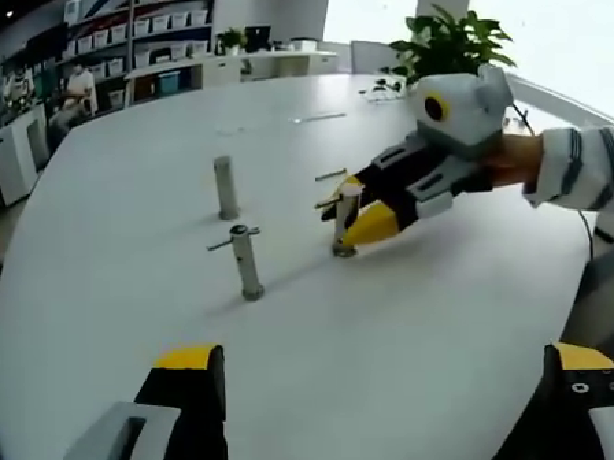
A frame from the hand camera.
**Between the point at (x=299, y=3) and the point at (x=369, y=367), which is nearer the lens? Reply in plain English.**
The point at (x=369, y=367).

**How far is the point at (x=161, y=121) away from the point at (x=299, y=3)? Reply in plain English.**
I get 4.761 m.

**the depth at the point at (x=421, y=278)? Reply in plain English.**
Roughly 0.237 m from the viewpoint.

